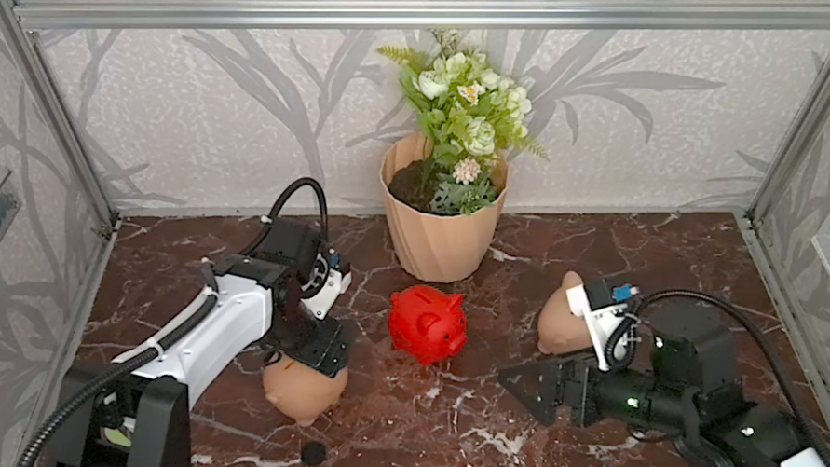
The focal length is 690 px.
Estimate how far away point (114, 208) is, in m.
1.252
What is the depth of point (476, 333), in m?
1.073
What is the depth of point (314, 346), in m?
0.854
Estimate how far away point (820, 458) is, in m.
0.539
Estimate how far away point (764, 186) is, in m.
1.213
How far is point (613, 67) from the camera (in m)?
1.056
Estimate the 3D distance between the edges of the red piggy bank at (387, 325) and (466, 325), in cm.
11.1
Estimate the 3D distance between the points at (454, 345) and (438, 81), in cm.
37.4
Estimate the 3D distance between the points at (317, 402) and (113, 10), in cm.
61.7
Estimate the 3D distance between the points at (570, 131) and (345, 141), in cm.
38.0
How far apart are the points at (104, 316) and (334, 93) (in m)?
0.516
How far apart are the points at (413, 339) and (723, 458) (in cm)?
48.0
